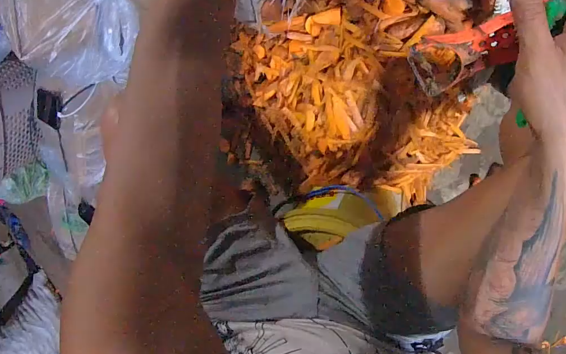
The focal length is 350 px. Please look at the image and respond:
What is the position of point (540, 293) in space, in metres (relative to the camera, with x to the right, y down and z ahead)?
(0.226, 0.115, 0.235)

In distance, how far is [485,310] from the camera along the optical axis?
0.27 metres

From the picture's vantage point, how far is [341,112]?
0.56 m

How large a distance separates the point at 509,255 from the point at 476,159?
565 mm

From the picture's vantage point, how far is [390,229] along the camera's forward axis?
47.9 centimetres

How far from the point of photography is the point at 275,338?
43.5 centimetres

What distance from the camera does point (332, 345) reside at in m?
0.40

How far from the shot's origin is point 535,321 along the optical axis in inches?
9.79

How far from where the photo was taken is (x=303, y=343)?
412 mm

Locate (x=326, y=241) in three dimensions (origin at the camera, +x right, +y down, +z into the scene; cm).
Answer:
(7.2, 10.9, 57.7)

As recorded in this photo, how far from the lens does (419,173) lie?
720 mm

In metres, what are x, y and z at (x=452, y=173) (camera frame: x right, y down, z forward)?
(0.396, -0.002, 0.741)

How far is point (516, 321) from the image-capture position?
25.3 centimetres
